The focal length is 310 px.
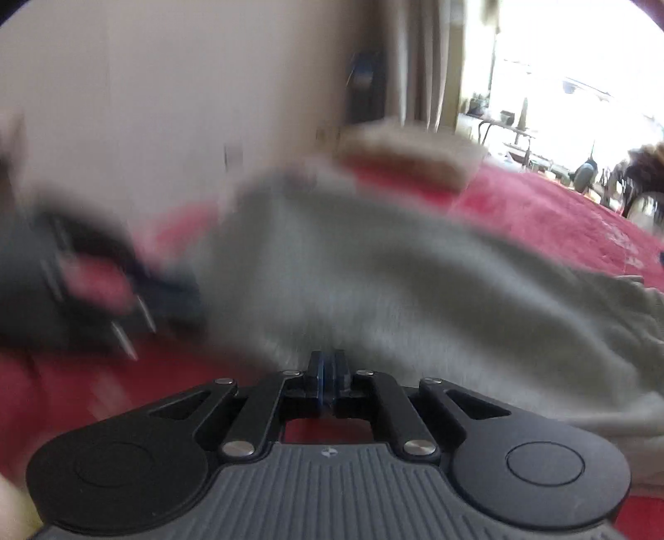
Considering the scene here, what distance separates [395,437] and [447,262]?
0.191m

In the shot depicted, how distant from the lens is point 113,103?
0.652 meters

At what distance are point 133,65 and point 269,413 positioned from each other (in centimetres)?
107.9

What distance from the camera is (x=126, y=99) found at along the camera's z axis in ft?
2.236

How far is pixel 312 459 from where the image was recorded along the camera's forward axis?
0.180 ft

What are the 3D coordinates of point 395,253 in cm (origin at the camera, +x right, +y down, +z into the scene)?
(5.3, -2.6, 24.1)

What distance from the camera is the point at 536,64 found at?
5.931 ft

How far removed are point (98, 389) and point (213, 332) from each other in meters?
0.099

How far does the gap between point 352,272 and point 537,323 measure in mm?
141

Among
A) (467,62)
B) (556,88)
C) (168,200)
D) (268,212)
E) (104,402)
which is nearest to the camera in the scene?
(104,402)

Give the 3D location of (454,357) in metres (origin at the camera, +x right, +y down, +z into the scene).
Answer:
(0.075, 0.043, 0.172)

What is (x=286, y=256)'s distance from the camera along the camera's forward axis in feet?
0.796

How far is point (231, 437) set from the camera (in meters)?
0.061

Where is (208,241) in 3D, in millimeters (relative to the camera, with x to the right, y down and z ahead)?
(-111, -40, 270)

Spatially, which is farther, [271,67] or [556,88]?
[556,88]

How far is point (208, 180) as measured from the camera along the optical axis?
42.19 inches

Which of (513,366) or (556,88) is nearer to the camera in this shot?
(513,366)

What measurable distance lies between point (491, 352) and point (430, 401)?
121 mm

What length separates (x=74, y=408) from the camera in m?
0.149

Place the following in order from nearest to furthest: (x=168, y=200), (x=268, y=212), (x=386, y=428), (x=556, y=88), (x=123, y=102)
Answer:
(x=386, y=428) < (x=268, y=212) < (x=123, y=102) < (x=168, y=200) < (x=556, y=88)

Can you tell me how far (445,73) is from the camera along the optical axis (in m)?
1.265

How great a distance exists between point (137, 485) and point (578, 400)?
21.1 centimetres

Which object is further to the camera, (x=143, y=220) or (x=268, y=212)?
(x=143, y=220)
